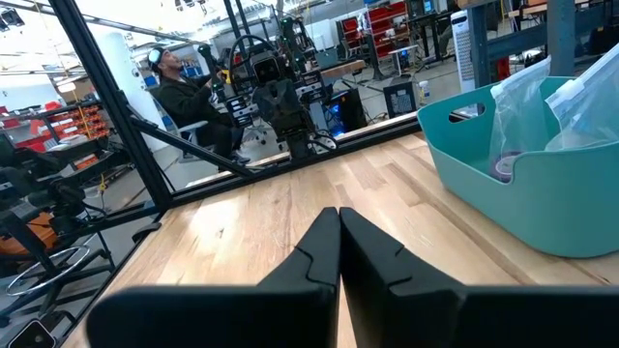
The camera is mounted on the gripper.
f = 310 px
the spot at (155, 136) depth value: 28.6 inches
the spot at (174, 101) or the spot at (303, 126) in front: The spot at (303, 126)
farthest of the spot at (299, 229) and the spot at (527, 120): The spot at (299, 229)
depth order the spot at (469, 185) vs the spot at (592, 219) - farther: The spot at (469, 185)
